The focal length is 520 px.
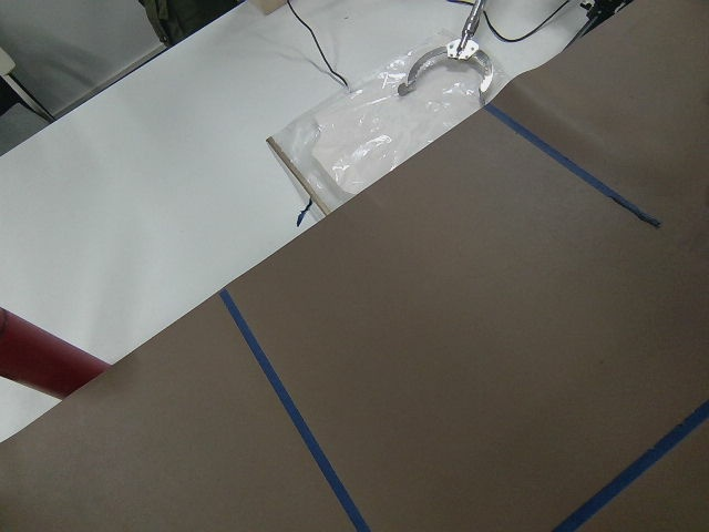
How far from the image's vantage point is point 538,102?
634mm

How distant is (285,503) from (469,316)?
251 mm

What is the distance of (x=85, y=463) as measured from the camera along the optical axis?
0.54 m

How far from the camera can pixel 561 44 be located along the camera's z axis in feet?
2.69

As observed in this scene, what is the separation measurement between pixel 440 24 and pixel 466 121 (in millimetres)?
362

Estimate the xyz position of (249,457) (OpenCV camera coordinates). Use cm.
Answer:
(-10.3, 18.4, 50.4)

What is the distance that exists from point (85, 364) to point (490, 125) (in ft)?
1.91

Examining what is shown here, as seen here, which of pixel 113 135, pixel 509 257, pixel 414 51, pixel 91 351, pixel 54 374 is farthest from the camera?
pixel 113 135

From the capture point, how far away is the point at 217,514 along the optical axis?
48.5cm

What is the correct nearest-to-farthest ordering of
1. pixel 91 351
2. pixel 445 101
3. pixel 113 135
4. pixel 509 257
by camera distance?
pixel 509 257, pixel 91 351, pixel 445 101, pixel 113 135

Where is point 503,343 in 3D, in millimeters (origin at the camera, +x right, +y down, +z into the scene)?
(144, 72, 500)

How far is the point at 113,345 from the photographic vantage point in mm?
738

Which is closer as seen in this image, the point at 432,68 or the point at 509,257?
the point at 509,257

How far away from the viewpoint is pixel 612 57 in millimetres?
644

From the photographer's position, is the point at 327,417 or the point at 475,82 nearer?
the point at 327,417

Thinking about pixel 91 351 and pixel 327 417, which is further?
pixel 91 351

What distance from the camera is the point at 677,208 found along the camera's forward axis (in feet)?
1.72

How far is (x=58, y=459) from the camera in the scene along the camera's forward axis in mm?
553

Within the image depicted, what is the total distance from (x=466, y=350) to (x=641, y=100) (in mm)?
371

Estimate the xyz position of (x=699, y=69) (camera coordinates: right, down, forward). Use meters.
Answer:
(0.406, -0.236, 0.603)

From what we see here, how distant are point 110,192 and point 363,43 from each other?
1.715ft

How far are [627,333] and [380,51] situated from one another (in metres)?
0.66

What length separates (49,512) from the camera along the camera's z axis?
1.726 feet
